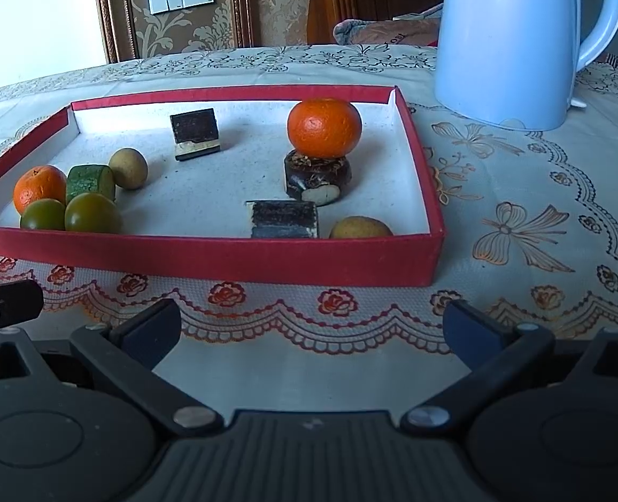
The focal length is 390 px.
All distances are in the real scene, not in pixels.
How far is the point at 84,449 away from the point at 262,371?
11.5 cm

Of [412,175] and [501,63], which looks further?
[501,63]

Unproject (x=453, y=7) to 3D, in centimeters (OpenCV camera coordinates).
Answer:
(14.0, -22.9, 31.2)

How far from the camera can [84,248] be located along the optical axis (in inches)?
7.38

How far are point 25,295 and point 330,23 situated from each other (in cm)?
116.9

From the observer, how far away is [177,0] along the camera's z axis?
0.82 metres

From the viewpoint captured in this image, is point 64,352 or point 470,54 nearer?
point 64,352

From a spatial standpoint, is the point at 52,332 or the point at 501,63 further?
the point at 501,63

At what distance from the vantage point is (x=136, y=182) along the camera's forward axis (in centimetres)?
25.6

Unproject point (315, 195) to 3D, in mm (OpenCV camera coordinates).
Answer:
(4, -32, 228)

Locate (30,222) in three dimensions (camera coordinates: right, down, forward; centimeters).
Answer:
(-16.5, -1.2, 19.4)

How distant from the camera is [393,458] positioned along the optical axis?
51 millimetres

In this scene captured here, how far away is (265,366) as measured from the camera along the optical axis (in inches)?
6.34

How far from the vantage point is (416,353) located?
0.530 feet

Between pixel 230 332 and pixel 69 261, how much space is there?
4.32 inches

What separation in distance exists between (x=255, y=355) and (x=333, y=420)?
4.34 inches

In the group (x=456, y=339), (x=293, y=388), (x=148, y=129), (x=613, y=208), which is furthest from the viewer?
(x=148, y=129)

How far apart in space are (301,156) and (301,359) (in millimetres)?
125

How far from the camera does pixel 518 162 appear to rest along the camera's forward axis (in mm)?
272

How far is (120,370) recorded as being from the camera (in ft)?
0.23

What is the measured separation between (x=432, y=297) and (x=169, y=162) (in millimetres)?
217

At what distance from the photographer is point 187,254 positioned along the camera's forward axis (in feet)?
0.59

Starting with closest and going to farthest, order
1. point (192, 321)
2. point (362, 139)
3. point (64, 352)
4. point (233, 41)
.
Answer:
point (64, 352) < point (192, 321) < point (362, 139) < point (233, 41)
